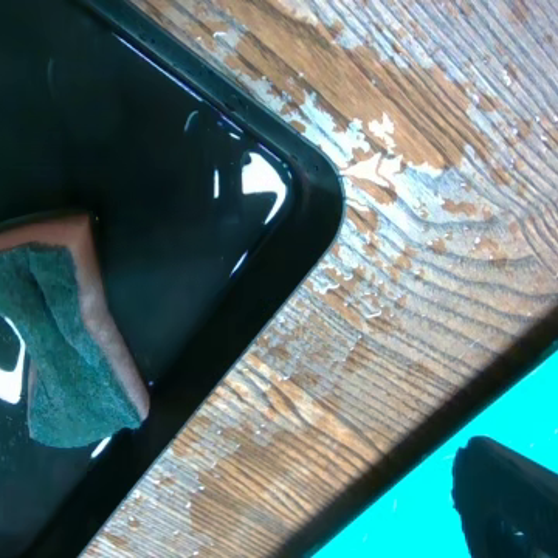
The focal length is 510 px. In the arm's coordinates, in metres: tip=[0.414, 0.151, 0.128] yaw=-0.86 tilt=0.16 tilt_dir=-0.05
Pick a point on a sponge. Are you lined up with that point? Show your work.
Sponge: pixel (64, 349)
Where the gripper would land: (176, 260)
Offset right in the image ≈ -0.046 m
Offset up in the image ≈ -0.027 m
Image right, in the arm's axes = (cos(yaw), sin(yaw)) = (cos(-0.86), sin(-0.86)) = (0.652, -0.758)
Image up, in the arm's axes = (-sin(yaw), cos(yaw)) = (0.758, 0.652)
Move = offset right × image right + offset up × image up = -0.046 × (0.652, -0.758) + (-0.027) × (0.758, 0.652) = (-0.050, 0.017) m
New position = tip + move = (0.414, 0.151) + (-0.050, 0.017) = (0.364, 0.168) m
Length of the move = √((-0.050)² + 0.017²) = 0.053 m
Lined up (within 0.02 m)? 0.053 ≥ 0.02, so no
